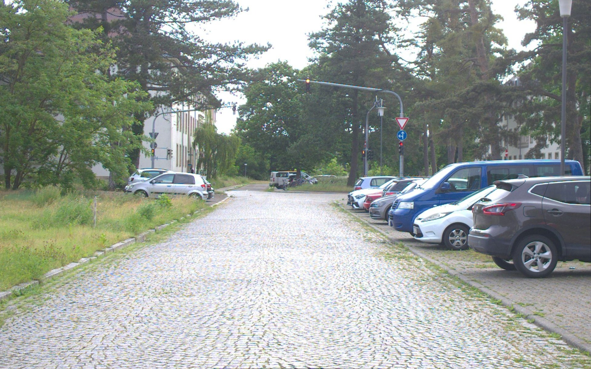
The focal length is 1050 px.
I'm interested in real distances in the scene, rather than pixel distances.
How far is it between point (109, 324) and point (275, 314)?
5.89 feet

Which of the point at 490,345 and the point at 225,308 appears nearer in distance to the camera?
the point at 490,345

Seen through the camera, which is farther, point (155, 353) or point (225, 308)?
point (225, 308)

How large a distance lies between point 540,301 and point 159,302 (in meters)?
4.88

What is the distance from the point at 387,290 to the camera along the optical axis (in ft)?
46.3

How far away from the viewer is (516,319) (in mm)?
11986

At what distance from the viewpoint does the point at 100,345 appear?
9360mm

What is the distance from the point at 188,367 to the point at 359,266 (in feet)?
30.8

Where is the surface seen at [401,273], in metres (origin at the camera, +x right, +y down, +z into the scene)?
(1.72, 1.46, 16.74)

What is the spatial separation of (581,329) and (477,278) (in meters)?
5.47

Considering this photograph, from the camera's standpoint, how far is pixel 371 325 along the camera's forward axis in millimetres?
10724

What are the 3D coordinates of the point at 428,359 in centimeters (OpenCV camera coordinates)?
(113, 148, 881)

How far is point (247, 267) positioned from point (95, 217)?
938 cm

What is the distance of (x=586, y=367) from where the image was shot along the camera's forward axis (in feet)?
29.4

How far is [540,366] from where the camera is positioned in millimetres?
8853

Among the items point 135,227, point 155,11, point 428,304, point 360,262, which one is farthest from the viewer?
point 155,11

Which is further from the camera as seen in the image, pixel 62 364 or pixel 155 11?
pixel 155 11

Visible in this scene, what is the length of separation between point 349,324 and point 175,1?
57.0 metres

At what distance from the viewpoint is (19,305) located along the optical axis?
487 inches

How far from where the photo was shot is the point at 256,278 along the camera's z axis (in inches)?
596

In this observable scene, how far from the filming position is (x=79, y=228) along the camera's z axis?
897 inches

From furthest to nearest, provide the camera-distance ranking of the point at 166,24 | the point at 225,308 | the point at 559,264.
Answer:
1. the point at 166,24
2. the point at 559,264
3. the point at 225,308

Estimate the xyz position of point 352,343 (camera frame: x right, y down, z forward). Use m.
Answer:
(0.53, 1.47, 9.55)
